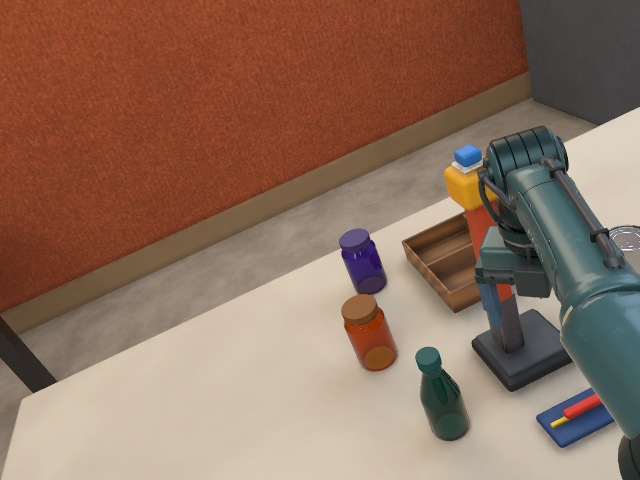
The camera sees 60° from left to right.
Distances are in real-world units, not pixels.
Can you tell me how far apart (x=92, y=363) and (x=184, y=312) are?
504 mm

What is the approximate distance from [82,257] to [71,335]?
1.466 ft

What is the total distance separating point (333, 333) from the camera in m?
1.119

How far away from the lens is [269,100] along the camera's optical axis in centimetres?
308.0

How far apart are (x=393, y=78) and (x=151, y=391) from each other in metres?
2.536

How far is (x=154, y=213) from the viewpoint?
3186 millimetres

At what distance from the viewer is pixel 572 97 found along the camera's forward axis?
3.039m

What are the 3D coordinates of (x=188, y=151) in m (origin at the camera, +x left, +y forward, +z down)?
(0.729, 3.081, -0.491)

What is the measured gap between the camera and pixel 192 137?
3052 mm

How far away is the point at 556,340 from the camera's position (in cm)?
87.9

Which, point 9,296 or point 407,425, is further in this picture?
point 9,296

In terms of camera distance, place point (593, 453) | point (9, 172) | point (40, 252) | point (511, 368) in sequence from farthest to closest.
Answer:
point (40, 252) → point (9, 172) → point (511, 368) → point (593, 453)

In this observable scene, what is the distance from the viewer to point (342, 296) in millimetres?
1204

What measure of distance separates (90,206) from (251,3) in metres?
1.391

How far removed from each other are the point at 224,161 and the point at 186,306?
2.800 ft

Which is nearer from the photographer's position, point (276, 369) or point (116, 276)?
point (276, 369)

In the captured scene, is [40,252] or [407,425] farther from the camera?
[40,252]

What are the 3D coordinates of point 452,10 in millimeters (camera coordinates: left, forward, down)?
(-749, 3142, -1297)

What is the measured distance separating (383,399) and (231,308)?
0.495 meters

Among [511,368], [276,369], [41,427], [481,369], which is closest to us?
[511,368]

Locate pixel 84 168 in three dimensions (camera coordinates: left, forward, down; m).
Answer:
(1.256, 2.965, -0.381)

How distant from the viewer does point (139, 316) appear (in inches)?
116.41

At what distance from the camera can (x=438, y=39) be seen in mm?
3196
